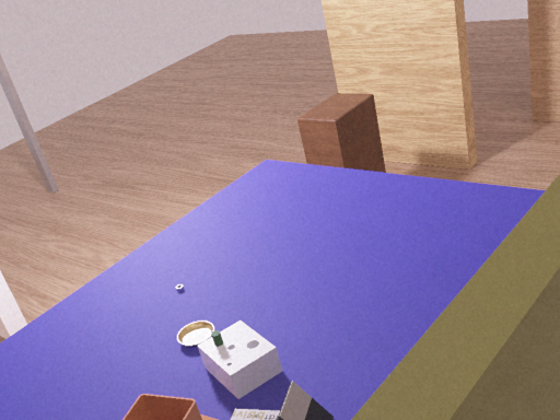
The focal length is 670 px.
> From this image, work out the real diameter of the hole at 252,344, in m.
~0.019 m
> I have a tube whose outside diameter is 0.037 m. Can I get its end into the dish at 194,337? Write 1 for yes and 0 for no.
1
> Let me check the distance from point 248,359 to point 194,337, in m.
~0.174 m
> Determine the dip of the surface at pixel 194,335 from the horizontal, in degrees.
~1°
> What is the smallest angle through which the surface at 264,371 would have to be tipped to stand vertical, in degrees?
~0°
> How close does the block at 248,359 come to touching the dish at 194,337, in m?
~0.046 m
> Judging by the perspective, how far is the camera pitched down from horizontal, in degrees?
~26°
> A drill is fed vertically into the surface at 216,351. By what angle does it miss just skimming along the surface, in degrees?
~88°
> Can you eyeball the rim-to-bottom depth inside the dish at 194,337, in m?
~0.008 m
